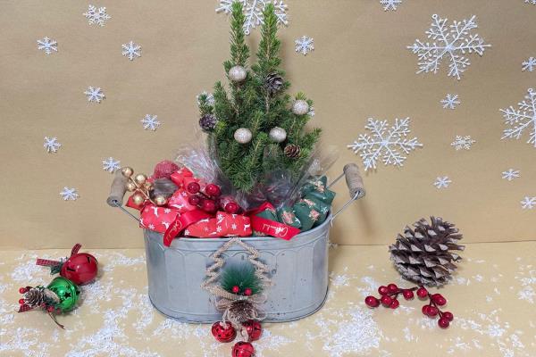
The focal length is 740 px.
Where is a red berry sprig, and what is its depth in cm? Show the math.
Location: (409, 294)
Edge pixels: (365, 297), (453, 315)
Apparent size = √((453 − 365)² + (315 − 297)²) = 90 px
Actual size ≈ 13.3 cm
Distance from the camera = focal length × actual size ÷ apparent size = 740 × 13.3 ÷ 90 = 109.4 cm
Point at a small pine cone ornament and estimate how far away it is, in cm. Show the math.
Location: (427, 252)
Edge pixels: (398, 271), (457, 229)
Apparent size = √((457 − 398)² + (271 − 229)²) = 72 px
Actual size ≈ 11.3 cm
Distance from the camera = focal length × actual size ÷ apparent size = 740 × 11.3 ÷ 72 = 116.1 cm
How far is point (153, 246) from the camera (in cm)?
106.0
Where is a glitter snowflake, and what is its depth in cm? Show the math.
Location: (448, 45)
Edge pixels: (418, 58), (478, 35)
Apparent size = √((478 − 418)² + (58 − 35)²) = 64 px
Actual size ≈ 9.8 cm
Distance from the camera = focal length × actual size ÷ apparent size = 740 × 9.8 ÷ 64 = 113.3 cm
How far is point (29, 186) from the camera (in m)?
1.225
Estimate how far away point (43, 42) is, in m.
1.122
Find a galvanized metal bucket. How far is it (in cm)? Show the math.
Location: (276, 253)
Edge pixels: (149, 278), (326, 259)
Apparent size = √((326 − 149)² + (278 − 259)²) = 178 px
Actual size ≈ 25.5 cm
Distance from the camera = focal length × actual size ÷ apparent size = 740 × 25.5 ÷ 178 = 106.0 cm
